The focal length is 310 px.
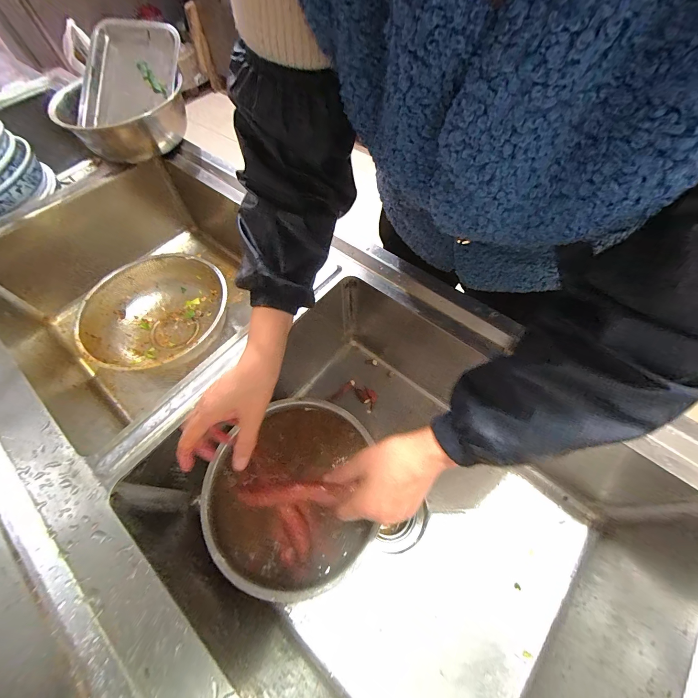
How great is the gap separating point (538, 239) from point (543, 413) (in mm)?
128

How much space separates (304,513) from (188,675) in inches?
7.03

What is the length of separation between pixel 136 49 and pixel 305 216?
63.4cm

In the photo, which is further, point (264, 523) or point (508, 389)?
point (264, 523)

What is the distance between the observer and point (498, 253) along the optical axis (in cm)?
36.2

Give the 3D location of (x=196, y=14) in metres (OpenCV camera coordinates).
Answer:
(-0.836, -1.830, 1.688)

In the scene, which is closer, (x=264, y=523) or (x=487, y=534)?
(x=264, y=523)

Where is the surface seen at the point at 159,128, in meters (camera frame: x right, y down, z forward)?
(-0.362, -0.421, 0.590)

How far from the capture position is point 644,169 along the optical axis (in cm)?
14.4

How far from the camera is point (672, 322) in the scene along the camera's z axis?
0.18m

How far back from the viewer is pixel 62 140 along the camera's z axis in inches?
34.32

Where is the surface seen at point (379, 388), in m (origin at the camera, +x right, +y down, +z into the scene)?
(0.056, 0.073, 0.573)

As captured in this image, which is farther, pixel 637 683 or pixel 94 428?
pixel 94 428

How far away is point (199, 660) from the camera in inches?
10.43

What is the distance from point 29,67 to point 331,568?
2.54 meters

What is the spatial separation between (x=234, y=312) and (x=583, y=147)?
64.4cm

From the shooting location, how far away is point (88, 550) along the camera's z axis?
0.987 feet

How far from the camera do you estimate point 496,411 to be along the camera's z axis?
9.66 inches

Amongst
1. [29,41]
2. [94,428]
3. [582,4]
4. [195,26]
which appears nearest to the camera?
[582,4]

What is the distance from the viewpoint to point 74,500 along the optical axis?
0.33m

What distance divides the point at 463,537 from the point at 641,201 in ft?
1.54

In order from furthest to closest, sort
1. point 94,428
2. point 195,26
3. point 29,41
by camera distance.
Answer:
point 195,26, point 29,41, point 94,428

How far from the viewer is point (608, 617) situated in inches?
13.54
